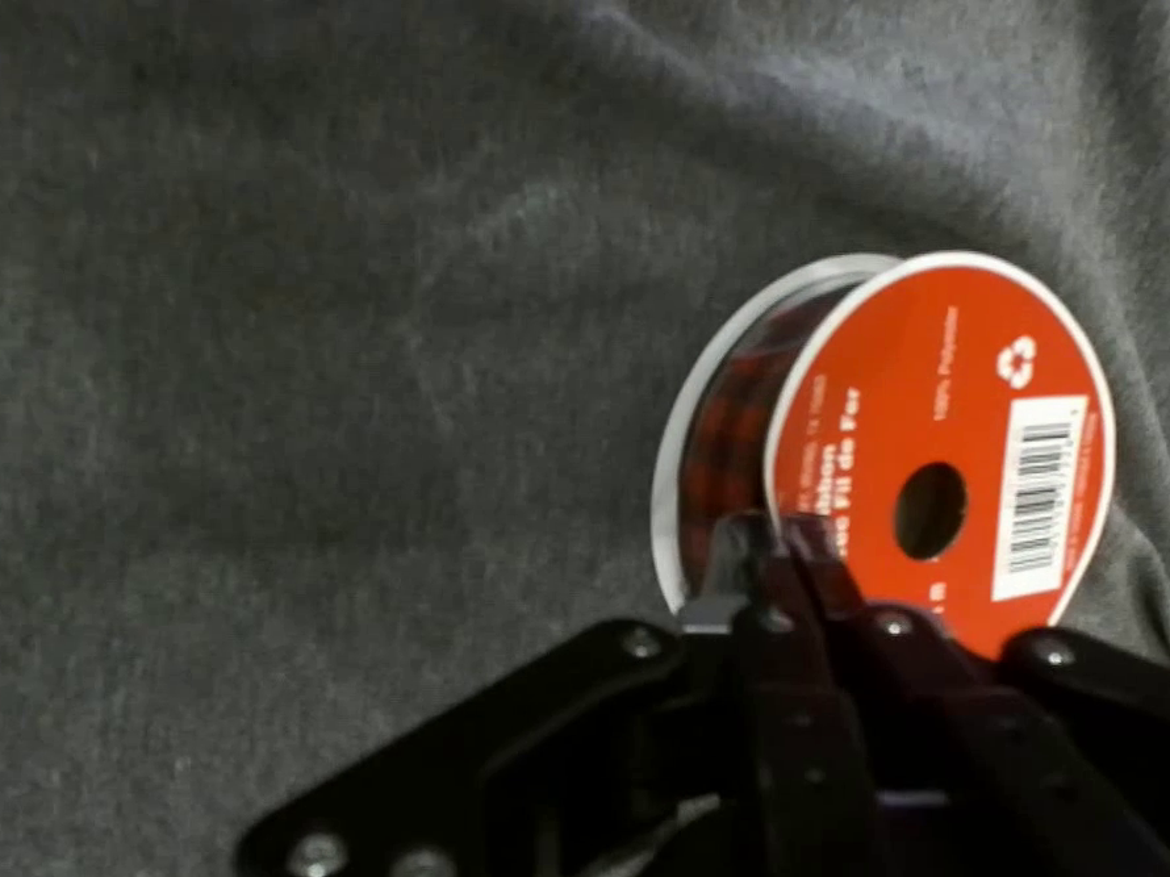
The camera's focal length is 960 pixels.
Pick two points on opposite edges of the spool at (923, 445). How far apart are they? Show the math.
Physical size: about 8.8 cm
Edge pixels: (673, 409), (1113, 474)
Apparent size = sqrt((1113 - 673)^2 + (474 - 409)^2) = 445 px
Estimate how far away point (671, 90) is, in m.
0.172
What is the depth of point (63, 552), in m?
0.142
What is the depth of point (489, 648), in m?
0.177
